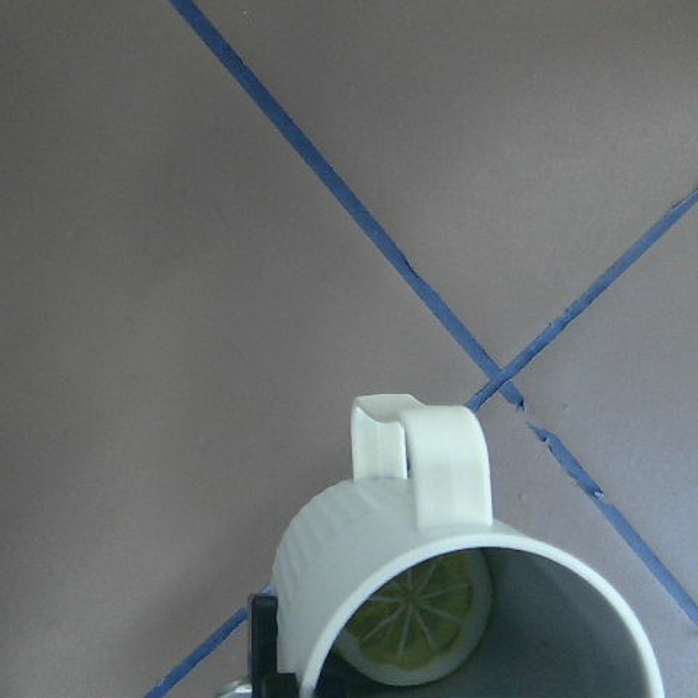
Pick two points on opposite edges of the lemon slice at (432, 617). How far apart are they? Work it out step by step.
Real size: about 5.0 cm
Endpoints: (360, 672), (489, 575)
Apparent size = sqrt((489 - 360)^2 + (672 - 575)^2) = 161 px
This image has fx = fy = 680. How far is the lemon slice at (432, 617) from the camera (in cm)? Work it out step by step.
Distance = focal length * real size / apparent size = 680 * 5.0 / 161 = 21.1 cm
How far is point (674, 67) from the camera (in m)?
0.43
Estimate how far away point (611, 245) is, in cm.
44.8
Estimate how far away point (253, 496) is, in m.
0.45
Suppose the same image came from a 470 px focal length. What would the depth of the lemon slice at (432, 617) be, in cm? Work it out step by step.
Distance = focal length * real size / apparent size = 470 * 5.0 / 161 = 14.6 cm
